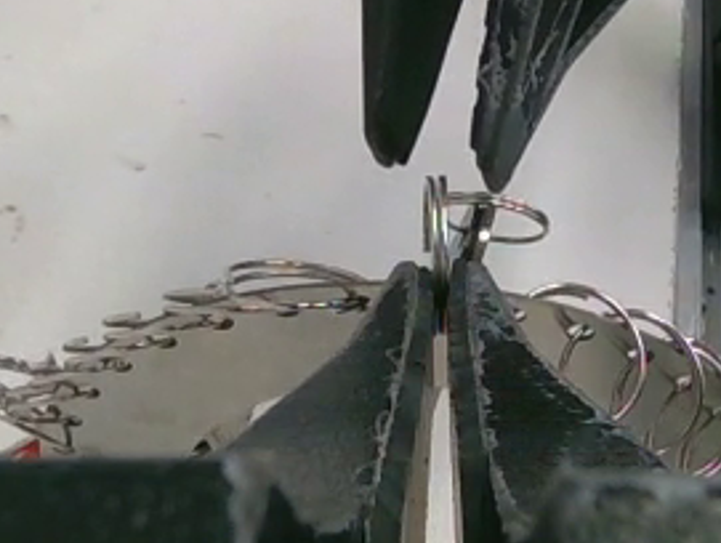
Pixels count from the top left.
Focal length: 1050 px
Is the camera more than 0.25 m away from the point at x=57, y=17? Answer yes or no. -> yes
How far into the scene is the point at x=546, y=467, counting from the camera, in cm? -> 7.9 cm
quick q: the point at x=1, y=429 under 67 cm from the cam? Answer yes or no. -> yes
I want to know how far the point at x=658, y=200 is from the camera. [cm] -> 38.4 cm
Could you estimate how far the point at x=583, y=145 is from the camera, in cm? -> 39.7 cm
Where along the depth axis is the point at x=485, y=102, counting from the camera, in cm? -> 16.7 cm
